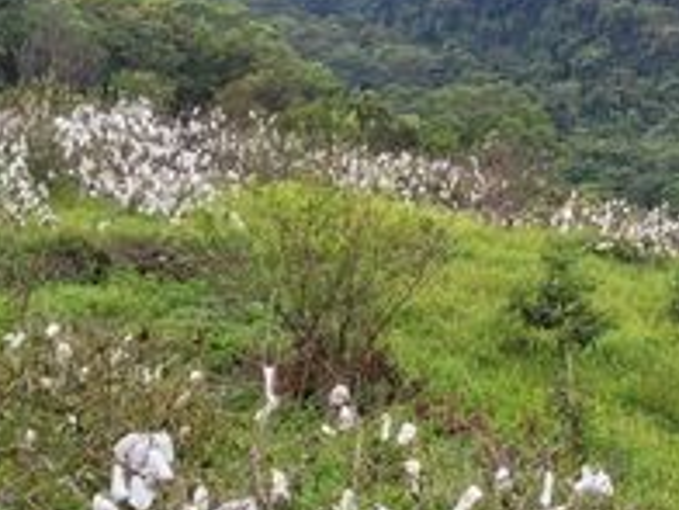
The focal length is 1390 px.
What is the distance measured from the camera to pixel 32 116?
1051 inches

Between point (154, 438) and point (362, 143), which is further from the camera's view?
point (362, 143)

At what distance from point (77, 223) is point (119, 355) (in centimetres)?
881

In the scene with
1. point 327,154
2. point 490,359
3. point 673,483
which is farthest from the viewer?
point 327,154

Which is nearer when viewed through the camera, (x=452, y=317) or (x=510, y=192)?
(x=452, y=317)

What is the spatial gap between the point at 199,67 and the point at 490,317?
44205 mm

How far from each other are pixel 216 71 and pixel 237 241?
147 ft

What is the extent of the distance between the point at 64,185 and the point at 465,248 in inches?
301

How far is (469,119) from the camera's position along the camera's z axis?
65.2m

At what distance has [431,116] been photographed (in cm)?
6579

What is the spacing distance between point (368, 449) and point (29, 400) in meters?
2.89

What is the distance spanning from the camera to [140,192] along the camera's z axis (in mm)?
24645

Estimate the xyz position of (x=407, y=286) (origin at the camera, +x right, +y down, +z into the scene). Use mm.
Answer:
(832, 380, 16933)

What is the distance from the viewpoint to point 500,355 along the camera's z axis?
1755 centimetres

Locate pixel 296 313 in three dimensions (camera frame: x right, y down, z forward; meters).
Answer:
(-0.46, 0.66, 15.55)

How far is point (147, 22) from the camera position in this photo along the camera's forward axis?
60.5 metres

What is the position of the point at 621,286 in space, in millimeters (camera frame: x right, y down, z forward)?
(4731, 517, 22963)

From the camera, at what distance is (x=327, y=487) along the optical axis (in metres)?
11.8

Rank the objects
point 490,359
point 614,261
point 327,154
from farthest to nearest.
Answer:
point 327,154 → point 614,261 → point 490,359

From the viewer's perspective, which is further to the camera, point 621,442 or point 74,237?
point 74,237

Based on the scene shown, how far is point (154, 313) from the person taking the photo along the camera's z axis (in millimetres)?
16934

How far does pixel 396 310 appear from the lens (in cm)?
1661

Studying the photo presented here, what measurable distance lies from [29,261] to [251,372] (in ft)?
15.2
